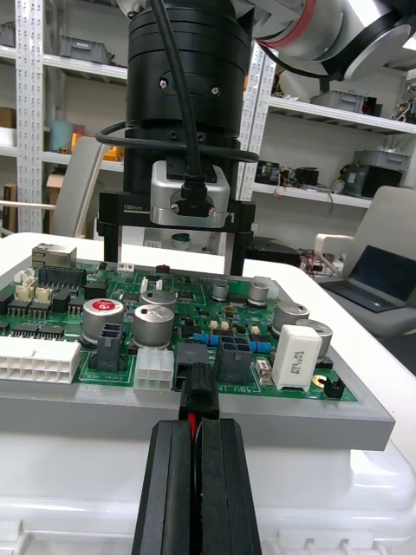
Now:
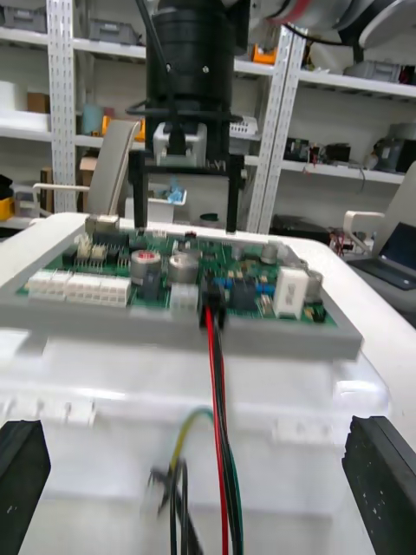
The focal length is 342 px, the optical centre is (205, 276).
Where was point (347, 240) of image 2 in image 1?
[317, 262]
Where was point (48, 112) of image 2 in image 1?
[14, 127]
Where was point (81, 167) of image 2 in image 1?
[48, 184]
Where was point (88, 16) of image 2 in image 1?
[60, 33]
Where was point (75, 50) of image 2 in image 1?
[45, 66]
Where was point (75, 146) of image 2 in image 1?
[43, 162]
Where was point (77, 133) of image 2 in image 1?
[45, 149]
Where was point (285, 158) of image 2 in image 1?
[256, 180]
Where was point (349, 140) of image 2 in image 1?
[317, 165]
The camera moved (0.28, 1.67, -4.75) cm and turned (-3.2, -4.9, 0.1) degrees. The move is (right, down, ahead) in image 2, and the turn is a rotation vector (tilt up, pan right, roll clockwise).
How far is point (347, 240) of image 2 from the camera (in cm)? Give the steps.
Match in image 1: (317, 262)
Lens distortion: small
With the camera's turn undone = (317, 262) rotated by (3.2, 4.9, -0.1) degrees = (351, 242)
Shift in x = 351 − 347 = 4 px, too small to triangulate
Depth by eye ≈ 276.0 cm
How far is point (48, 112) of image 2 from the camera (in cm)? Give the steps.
Match in image 1: (14, 127)
Lens distortion: small
With the camera's turn undone = (14, 127) rotated by (3.2, 4.9, -0.1) degrees = (46, 111)
Shift in x = 46 − 48 = -2 px, too small to triangulate
Depth by eye ≈ 254.5 cm
